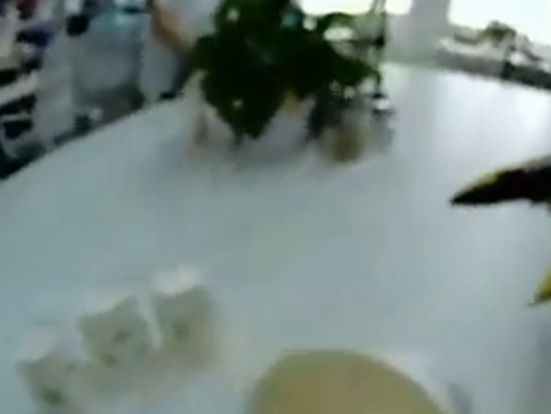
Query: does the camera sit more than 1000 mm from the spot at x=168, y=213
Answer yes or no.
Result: no
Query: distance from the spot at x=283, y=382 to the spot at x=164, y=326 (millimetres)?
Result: about 267 mm
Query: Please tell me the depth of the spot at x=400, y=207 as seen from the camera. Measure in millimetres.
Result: about 628 mm
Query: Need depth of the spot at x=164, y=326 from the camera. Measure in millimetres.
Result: about 359 mm
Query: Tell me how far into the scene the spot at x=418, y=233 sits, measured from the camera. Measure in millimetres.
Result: about 560 mm
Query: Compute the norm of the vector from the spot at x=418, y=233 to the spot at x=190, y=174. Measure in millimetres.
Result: about 435 mm
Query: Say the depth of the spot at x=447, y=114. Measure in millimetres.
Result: about 1119 mm
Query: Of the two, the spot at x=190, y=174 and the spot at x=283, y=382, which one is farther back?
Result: the spot at x=190, y=174
